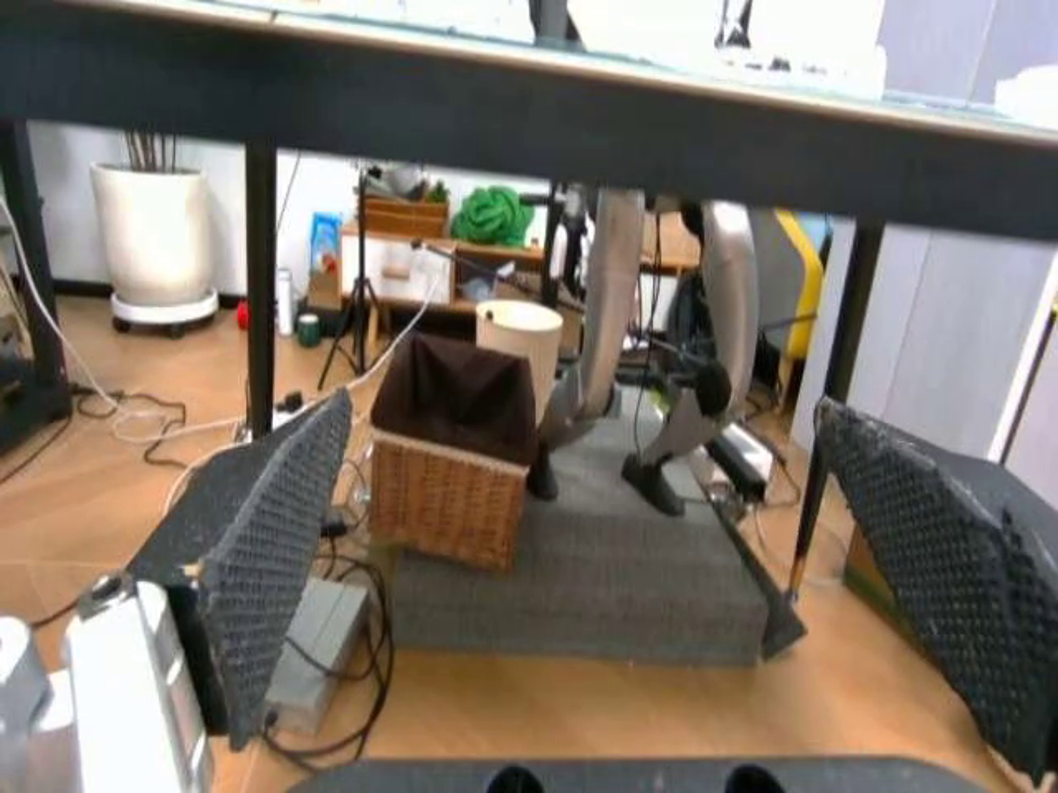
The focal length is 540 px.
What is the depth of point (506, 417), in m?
1.353
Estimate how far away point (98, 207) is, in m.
2.114
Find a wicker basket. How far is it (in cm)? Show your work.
Position in the image: (450, 503)
Opposite edges: (372, 484), (518, 520)
Size in the image = √((518 − 372)² + (520 − 484)²) = 150 px
Physical size ≈ 28.8 cm
Depth = focal length × physical size ÷ size in the image = 540 × 28.8 ÷ 150 = 103.7 cm
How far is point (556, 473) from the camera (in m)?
1.438
